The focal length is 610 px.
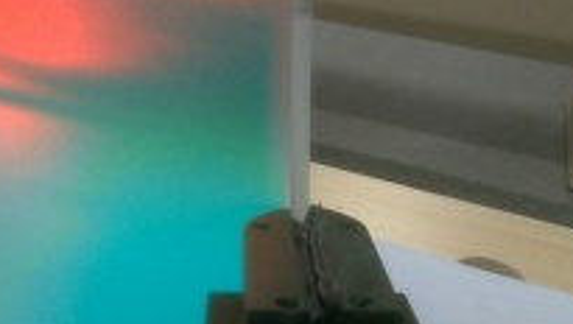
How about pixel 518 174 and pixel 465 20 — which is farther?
pixel 518 174

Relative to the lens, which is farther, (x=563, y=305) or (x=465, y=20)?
(x=465, y=20)

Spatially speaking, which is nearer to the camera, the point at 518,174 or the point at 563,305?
the point at 563,305

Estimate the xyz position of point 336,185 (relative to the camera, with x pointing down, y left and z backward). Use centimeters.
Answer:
(1.9, -3.8, -46.8)

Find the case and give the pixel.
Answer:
(74, 230)

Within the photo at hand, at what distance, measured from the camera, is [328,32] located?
252.1 cm

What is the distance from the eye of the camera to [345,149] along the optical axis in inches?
69.71

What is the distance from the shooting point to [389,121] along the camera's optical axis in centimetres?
194.1

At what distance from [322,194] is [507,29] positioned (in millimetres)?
1262

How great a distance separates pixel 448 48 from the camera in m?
2.455

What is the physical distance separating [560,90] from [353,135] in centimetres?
84.6

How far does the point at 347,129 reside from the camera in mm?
1876

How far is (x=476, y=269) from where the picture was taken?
0.365 metres

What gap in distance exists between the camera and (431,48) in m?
2.445

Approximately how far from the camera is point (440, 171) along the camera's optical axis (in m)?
1.715

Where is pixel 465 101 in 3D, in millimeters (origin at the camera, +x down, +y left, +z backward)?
(-195, -590, -2090)

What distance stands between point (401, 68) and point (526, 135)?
54.5 cm

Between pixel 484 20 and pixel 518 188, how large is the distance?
45.2cm
